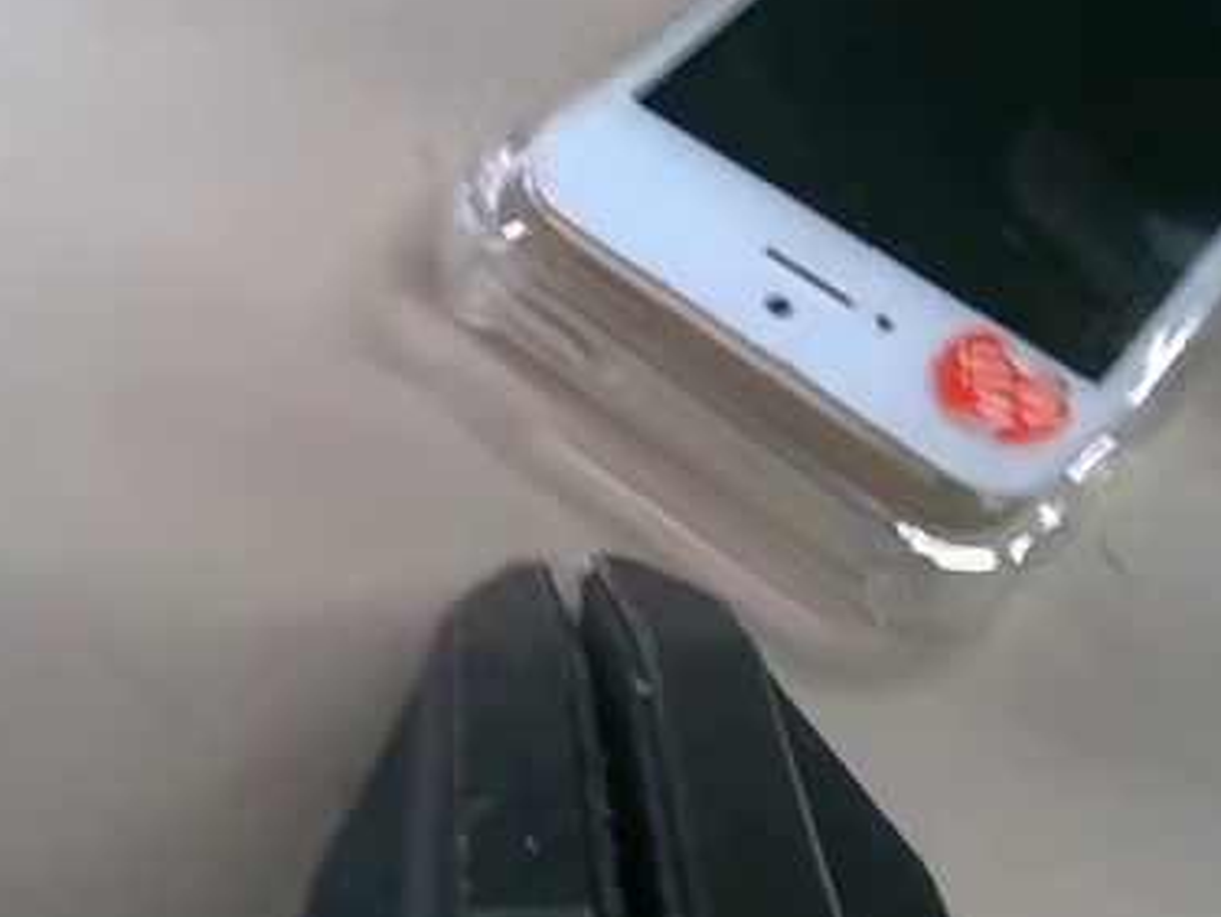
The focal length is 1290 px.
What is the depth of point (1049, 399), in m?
0.104
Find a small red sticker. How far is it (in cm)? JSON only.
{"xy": [1000, 389], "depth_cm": 10.4}
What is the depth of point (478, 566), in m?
0.108
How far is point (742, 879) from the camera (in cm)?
6.2
